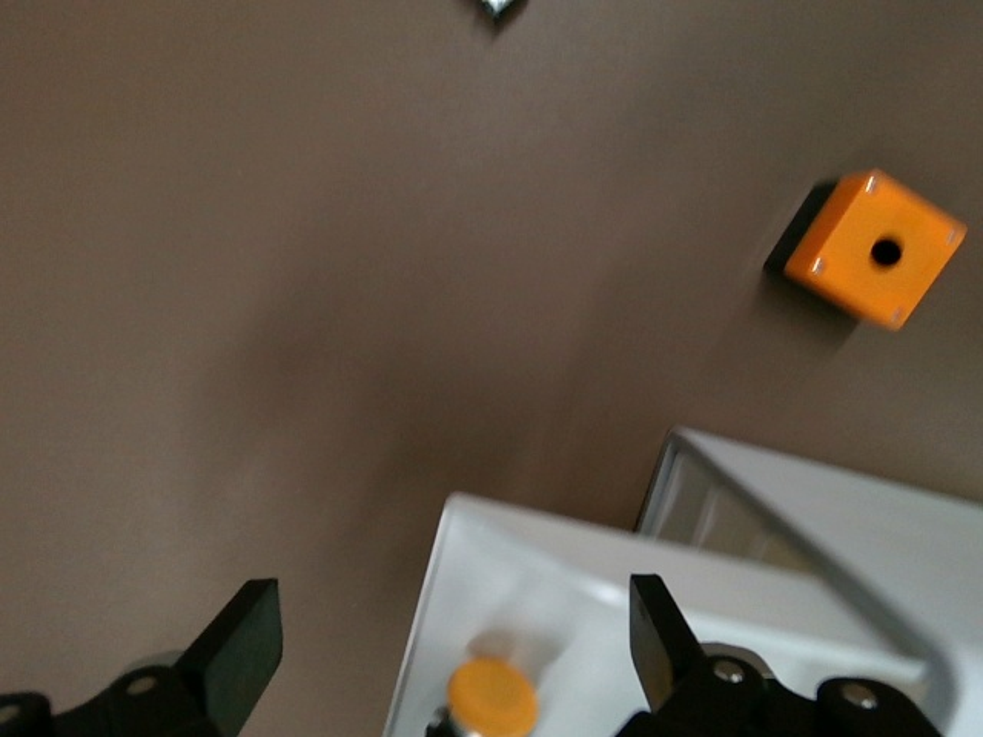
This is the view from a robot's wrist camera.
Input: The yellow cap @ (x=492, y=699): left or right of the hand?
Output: right
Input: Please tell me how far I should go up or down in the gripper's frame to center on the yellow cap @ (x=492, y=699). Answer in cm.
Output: down 8.0 cm
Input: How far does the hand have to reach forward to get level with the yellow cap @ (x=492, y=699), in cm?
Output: around 6.4 cm
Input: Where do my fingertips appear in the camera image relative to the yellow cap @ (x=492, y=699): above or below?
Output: above
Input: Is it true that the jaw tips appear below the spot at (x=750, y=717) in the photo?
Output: no
